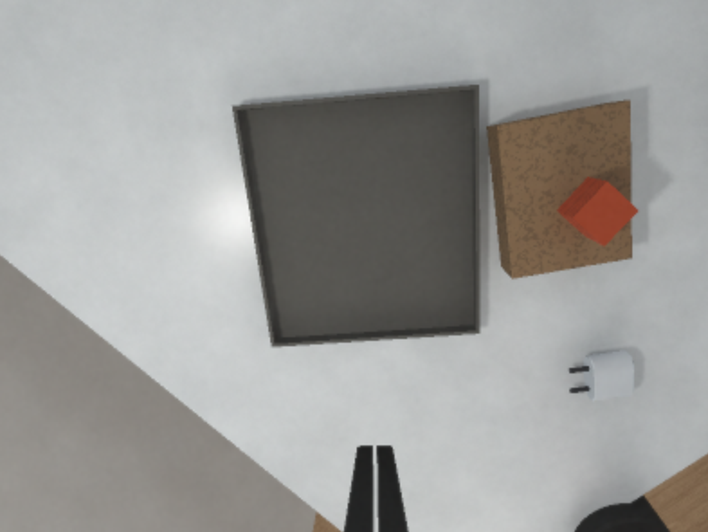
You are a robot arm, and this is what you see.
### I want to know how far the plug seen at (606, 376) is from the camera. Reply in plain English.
Measured from the camera, the plug seen at (606, 376) is 36.1 cm away.

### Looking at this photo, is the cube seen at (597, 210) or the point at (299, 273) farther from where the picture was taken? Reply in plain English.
Of the pair the cube seen at (597, 210) and the point at (299, 273), the one farther out is the point at (299, 273).

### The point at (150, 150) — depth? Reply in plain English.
The range from the camera to the point at (150, 150) is 35.7 cm.

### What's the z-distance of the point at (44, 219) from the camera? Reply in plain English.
The distance from the camera to the point at (44, 219) is 37.6 cm.

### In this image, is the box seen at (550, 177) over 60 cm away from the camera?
no

